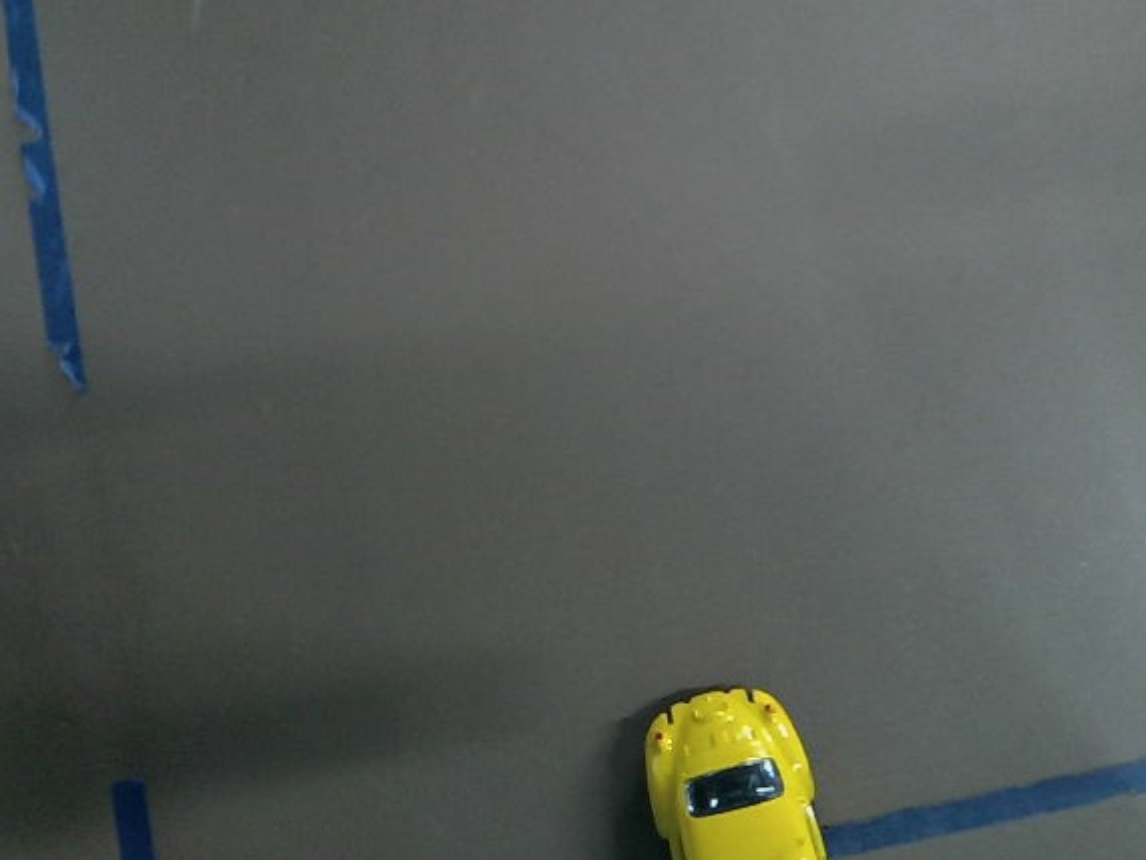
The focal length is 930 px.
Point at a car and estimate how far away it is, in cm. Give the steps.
Position in the image: (730, 778)
Edge pixels: (654, 817), (812, 787)
Size in the image = sqrt((812 - 654)^2 + (817 - 787)^2) = 161 px
Actual size ≈ 4.5 cm
Distance from the camera = focal length * actual size / size in the image = 930 * 4.5 / 161 = 26.0 cm
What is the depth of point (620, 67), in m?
0.31
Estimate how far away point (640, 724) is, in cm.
28.5
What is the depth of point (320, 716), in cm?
28.4
